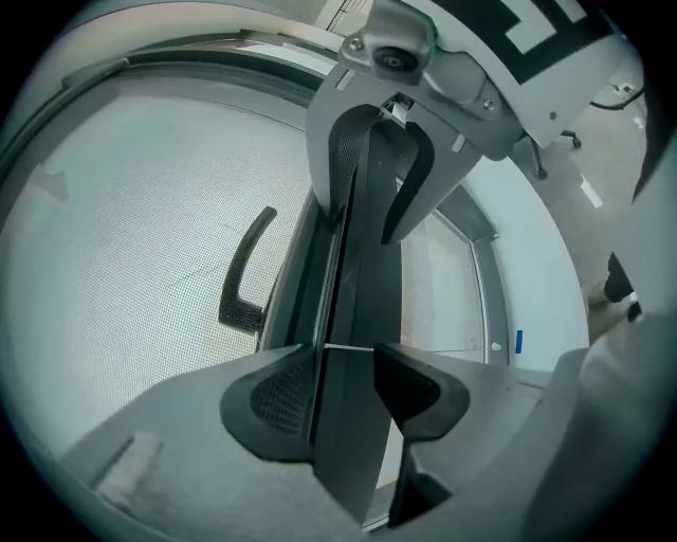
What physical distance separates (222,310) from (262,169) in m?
0.205

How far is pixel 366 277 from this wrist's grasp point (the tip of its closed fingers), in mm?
56

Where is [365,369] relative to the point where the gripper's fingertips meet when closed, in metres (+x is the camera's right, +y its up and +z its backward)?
(0.014, -0.037, -0.012)

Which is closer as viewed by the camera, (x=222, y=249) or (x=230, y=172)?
(x=222, y=249)

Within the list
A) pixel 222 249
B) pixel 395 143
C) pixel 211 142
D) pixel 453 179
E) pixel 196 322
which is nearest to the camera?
pixel 453 179

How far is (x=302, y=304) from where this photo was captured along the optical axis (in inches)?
4.01

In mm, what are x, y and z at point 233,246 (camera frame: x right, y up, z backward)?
(-119, 21, -158)

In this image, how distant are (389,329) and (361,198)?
0.471 feet

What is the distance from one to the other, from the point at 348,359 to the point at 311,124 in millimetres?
162

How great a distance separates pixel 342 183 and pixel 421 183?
0.058 m

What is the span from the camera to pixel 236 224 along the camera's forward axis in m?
0.167

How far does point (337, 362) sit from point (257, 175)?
25.4cm

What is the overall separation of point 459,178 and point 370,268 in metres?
0.103

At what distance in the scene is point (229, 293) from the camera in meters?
0.130

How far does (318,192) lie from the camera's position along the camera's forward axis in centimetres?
11.6

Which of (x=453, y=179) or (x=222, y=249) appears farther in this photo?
(x=222, y=249)

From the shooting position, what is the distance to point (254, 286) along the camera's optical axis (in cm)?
14.9

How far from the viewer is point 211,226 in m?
0.151

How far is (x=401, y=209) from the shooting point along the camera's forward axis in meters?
0.109

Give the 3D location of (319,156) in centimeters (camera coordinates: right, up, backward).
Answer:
(-1.3, 7.3, -9.5)

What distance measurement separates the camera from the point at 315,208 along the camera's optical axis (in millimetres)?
118

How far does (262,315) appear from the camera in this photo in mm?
138

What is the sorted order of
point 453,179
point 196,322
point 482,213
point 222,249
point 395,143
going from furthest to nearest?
1. point 482,213
2. point 395,143
3. point 222,249
4. point 196,322
5. point 453,179

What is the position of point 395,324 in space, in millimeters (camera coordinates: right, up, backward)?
(55, -59, -149)

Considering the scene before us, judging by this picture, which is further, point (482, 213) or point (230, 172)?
point (482, 213)

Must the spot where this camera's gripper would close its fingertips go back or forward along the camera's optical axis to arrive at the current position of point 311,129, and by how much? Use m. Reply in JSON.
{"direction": "back", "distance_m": 0.026}

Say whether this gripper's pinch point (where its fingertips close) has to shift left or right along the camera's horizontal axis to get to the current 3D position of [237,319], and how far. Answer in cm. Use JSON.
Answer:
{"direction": "left", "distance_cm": 9.6}
